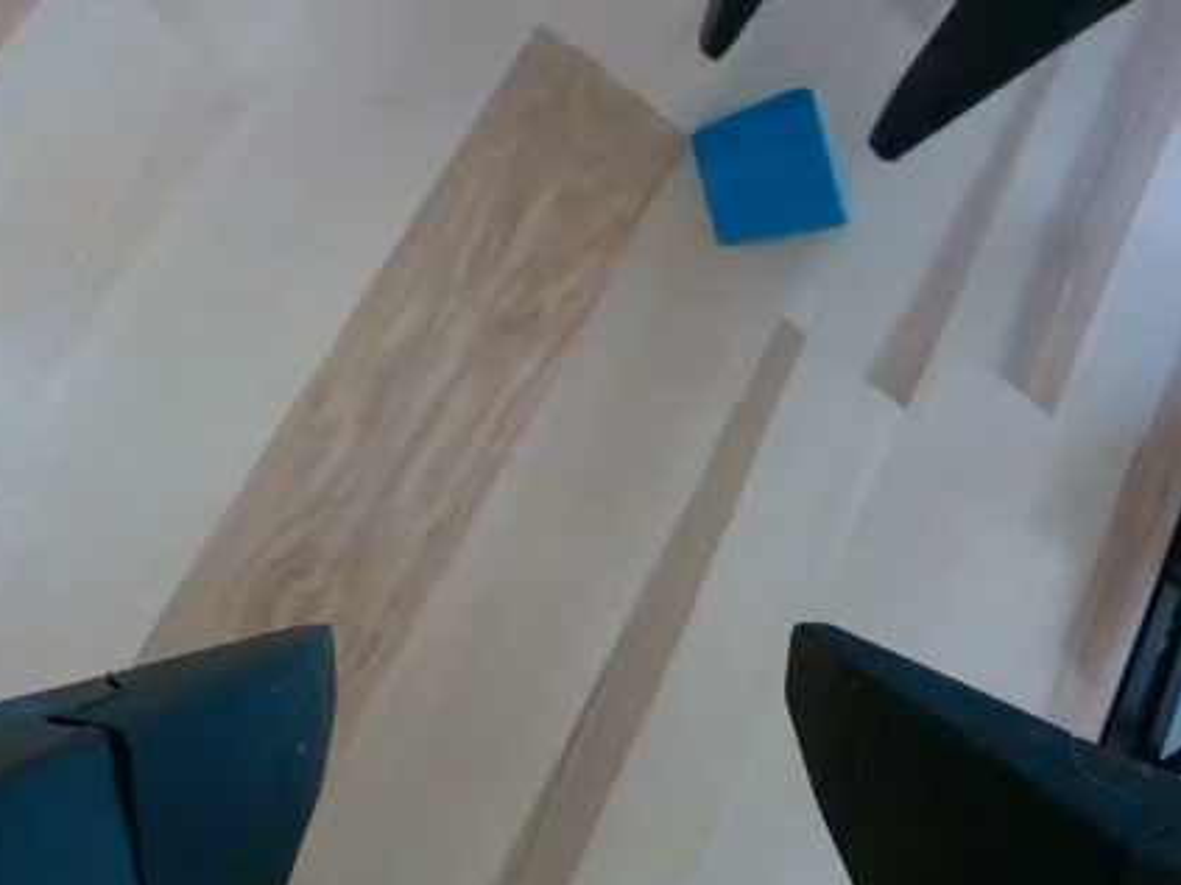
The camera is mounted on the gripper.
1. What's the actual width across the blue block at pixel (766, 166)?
About 0.031 m
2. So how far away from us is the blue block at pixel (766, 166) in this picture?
About 0.221 m
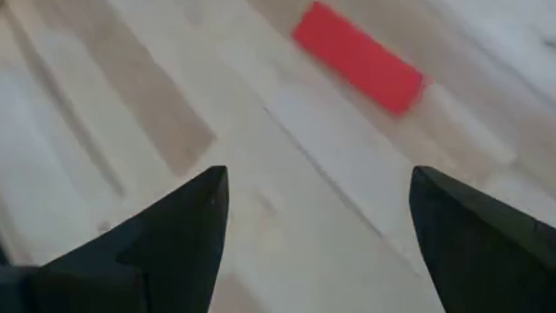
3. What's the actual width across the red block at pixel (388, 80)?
About 0.029 m
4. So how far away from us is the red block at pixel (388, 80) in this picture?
About 0.256 m
